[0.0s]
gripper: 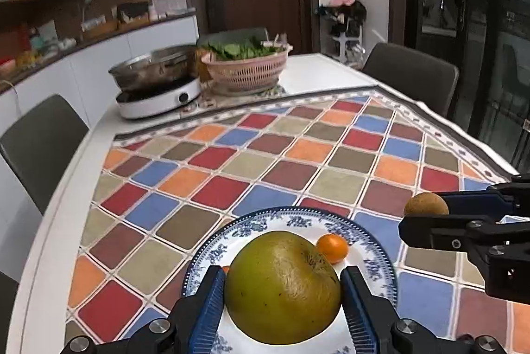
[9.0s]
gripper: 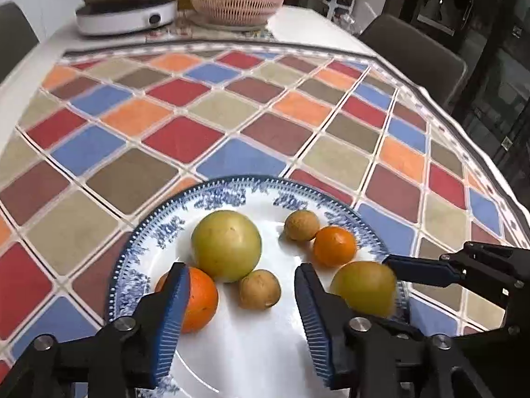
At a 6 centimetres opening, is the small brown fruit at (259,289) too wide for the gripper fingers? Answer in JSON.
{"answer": false}
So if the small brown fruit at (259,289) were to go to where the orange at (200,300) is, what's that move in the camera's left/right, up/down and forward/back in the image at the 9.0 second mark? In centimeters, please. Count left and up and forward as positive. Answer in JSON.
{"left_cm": 3.4, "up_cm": -0.3, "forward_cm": -1.1}
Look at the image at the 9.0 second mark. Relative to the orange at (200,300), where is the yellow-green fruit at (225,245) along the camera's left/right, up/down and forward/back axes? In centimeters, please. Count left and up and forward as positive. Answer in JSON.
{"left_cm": -1.4, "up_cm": 3.1, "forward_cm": 1.5}
